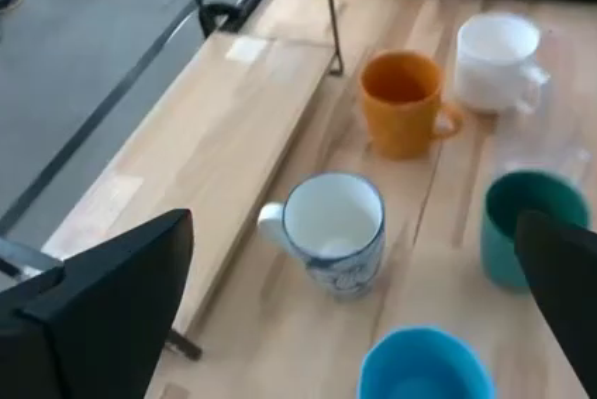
Prompt: Which of left or right would make the claim 'the orange ceramic mug at (x=403, y=124) isn't on the gripper's ___' a lie, judging by the camera view?
Response: right

Prompt: If a push sent the teal cup at (x=528, y=189) sliding toward the blue mug at (x=421, y=365), which direction would it head from the camera's viewpoint, right or left?
Response: left

Prompt: If the camera image is displayed rotated a half-turn, which side, left or right, would the blue mug at (x=421, y=365) be on relative to the teal cup at (x=528, y=189)?
Response: right

Prompt: If a tool sits on the left side of the orange ceramic mug at (x=403, y=124) in the camera's view and pushes it sideways, will the orange ceramic mug at (x=403, y=124) move away from the gripper?
Response: yes

